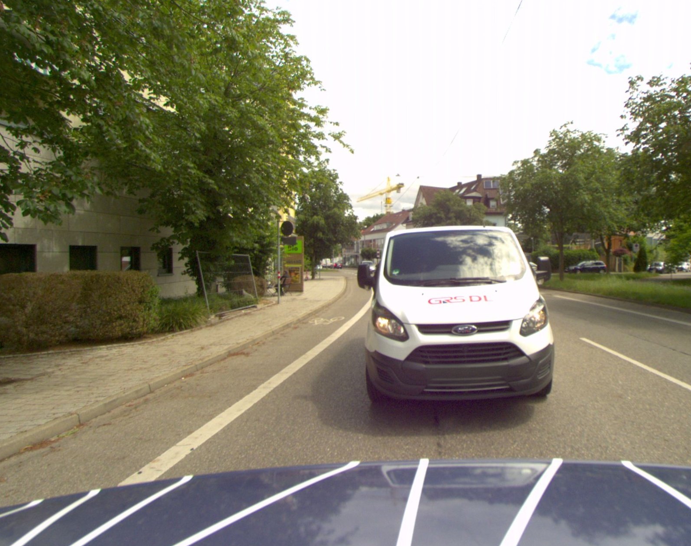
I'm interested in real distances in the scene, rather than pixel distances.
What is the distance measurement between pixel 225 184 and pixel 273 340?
4726 millimetres

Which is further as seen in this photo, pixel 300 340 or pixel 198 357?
pixel 300 340

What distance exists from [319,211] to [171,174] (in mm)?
26187

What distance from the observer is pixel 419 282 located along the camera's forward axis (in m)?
5.44

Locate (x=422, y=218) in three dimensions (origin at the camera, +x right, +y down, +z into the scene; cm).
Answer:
(812, -589, 4151)

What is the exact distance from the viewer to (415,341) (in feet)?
11.2

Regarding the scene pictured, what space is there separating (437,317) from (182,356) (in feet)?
20.8

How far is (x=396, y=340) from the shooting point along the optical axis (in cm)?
345

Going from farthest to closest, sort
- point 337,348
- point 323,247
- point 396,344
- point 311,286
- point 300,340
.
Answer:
point 323,247 > point 311,286 > point 300,340 > point 337,348 > point 396,344

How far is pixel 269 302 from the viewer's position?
57.5ft

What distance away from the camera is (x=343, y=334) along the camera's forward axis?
9545 mm

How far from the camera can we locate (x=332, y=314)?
45.1 feet

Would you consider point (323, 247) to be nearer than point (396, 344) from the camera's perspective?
No

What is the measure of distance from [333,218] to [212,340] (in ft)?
85.0

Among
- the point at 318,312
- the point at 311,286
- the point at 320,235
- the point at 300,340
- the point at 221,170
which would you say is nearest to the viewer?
the point at 300,340

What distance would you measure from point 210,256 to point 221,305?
1608mm

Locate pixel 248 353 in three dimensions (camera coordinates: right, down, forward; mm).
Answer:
(-1899, 1607, 8515)

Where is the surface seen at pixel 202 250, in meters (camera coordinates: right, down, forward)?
(-4.05, -0.65, 12.48)

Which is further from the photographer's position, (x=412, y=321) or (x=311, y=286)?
(x=311, y=286)

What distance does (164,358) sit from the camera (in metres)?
8.31

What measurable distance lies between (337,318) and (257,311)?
324 centimetres

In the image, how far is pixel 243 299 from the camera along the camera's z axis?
15.6 metres

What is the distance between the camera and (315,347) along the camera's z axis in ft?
27.4
